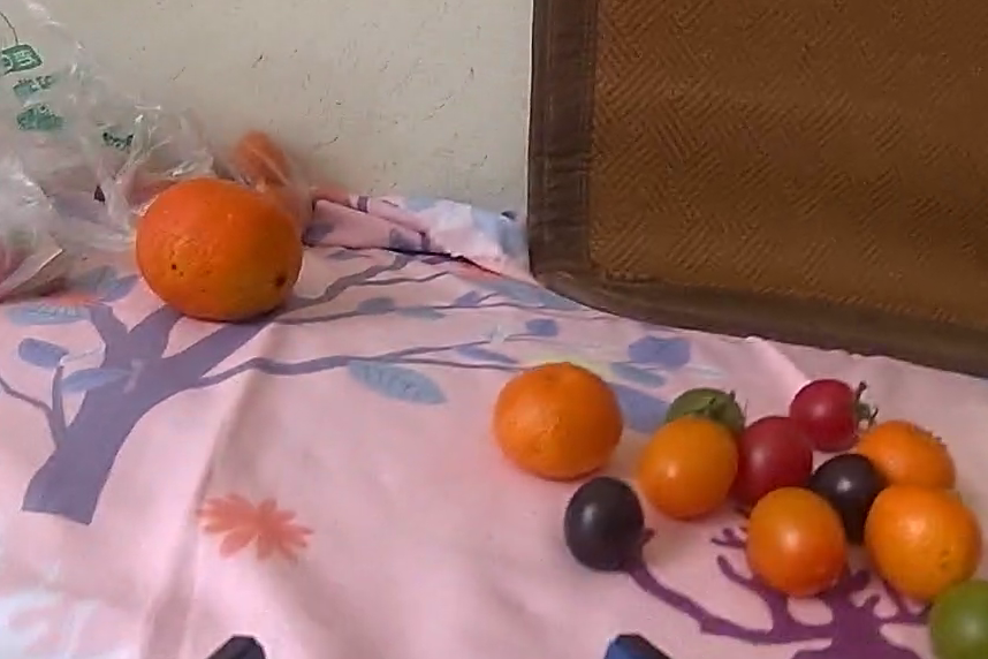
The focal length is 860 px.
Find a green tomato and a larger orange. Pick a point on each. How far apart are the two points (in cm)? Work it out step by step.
Green tomato: pixel (979, 626), depth ≈ 19.9 cm
Larger orange: pixel (218, 245), depth ≈ 33.9 cm
Offset across the image ≈ 27.4 cm
Depth offset = 33.9 - 19.9 = 14.0 cm
Distance = √(offset across the image² + depth offset²) = √(27.4² + 14.0²) = 30.8 cm
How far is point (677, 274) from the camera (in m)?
0.493
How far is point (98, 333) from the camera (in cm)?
34.2
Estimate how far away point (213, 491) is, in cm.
24.6
